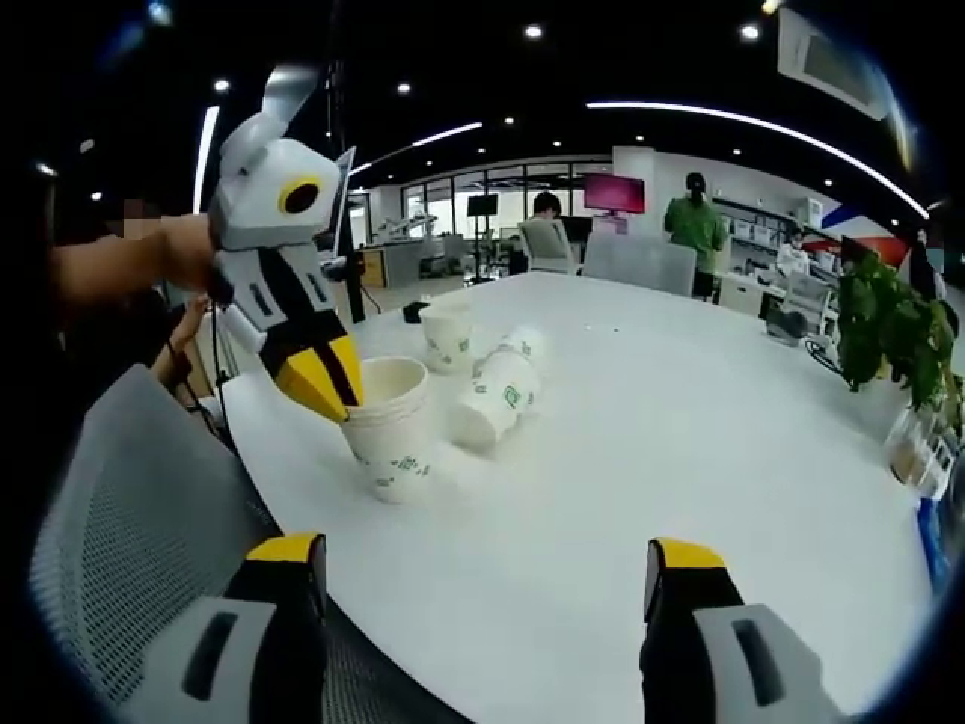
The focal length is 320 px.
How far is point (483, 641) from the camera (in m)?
0.137
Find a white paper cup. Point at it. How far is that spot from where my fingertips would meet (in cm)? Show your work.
Where the fingertips would meet: at (509, 513), depth ≈ 12.8 cm
White paper cup: at (389, 433), depth ≈ 19.7 cm
Ahead = object depth - fingertip depth = 19.7 - 12.8 = 6.9 cm
Right of the fingertips ≈ -7.1 cm
Down from the fingertips ≈ -2.4 cm
Distance = √(ahead² + right² + down²) = √(6.9² + (-7.1)² + (-2.4)²) = 10.2 cm
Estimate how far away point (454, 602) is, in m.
0.161
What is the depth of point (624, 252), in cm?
105.9
